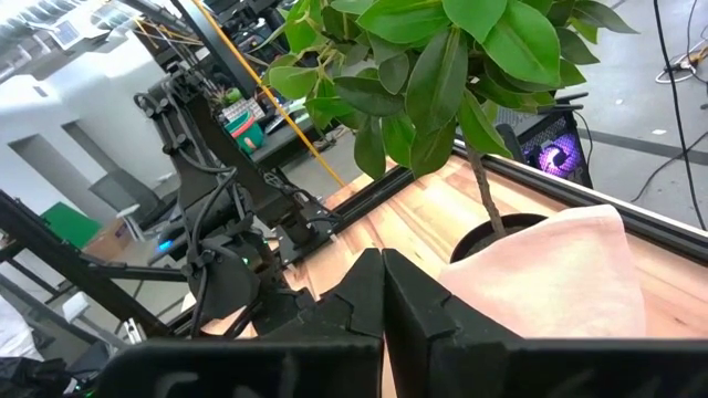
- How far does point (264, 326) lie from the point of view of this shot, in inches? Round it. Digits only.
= 15
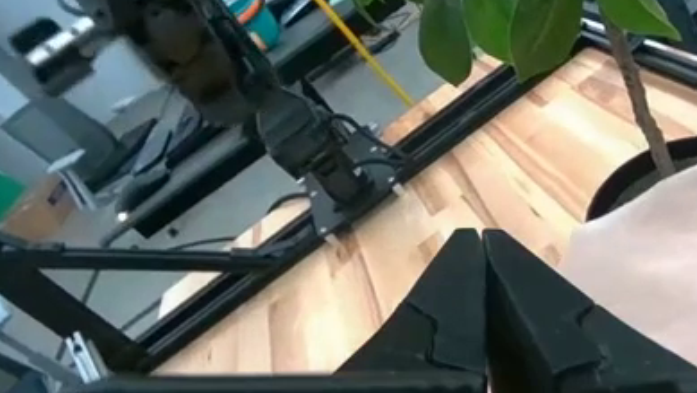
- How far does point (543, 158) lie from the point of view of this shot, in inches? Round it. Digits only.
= 24
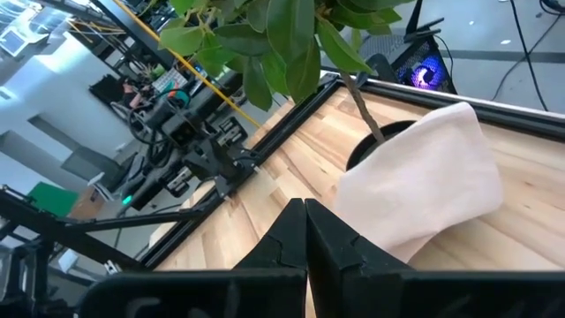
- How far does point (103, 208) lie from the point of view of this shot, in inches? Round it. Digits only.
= 139
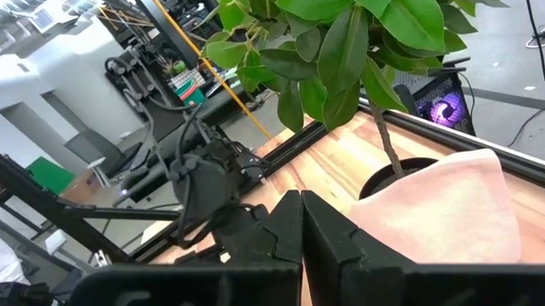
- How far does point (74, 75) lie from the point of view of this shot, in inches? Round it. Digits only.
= 165
